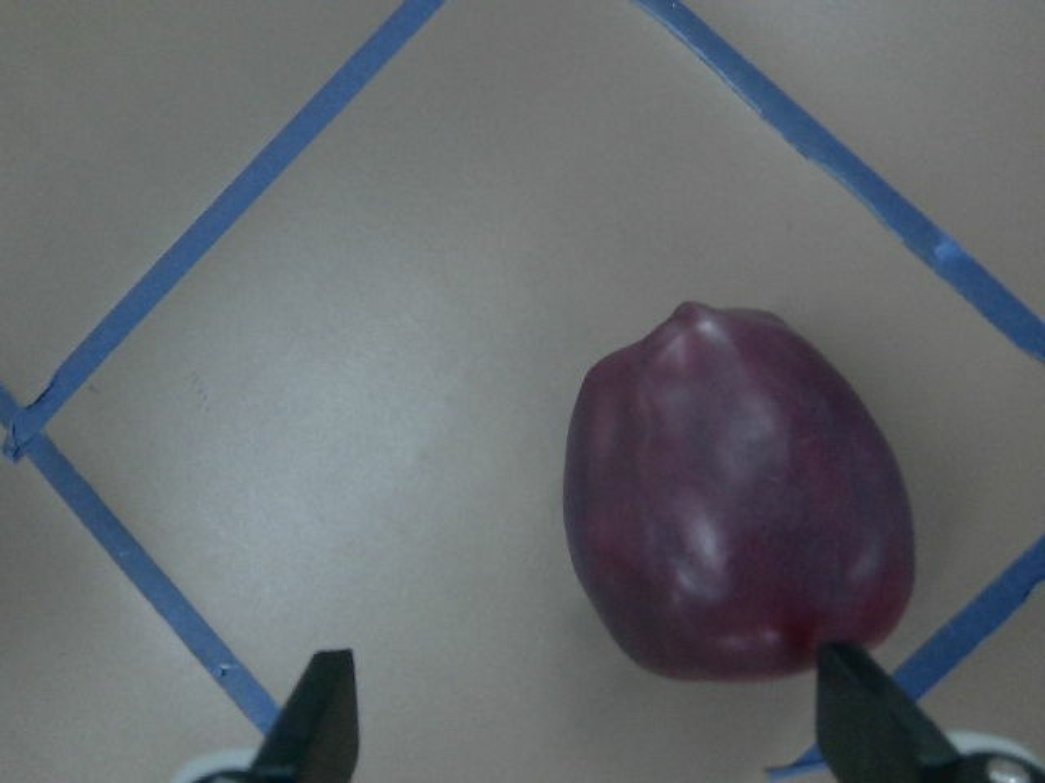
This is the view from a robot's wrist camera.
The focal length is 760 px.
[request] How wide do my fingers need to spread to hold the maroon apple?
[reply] ~8.1cm.
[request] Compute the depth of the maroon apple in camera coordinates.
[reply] ~17.1cm.
